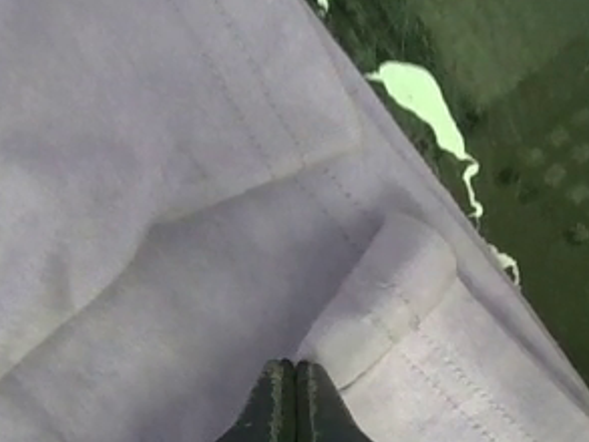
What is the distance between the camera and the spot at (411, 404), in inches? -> 6.8
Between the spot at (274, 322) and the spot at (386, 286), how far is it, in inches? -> 1.1
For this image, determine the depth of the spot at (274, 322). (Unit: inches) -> 6.7
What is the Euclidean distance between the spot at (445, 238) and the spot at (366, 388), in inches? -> 1.4
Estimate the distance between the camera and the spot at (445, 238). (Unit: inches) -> 6.6
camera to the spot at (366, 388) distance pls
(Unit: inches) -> 6.6
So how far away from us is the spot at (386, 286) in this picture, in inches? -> 6.2
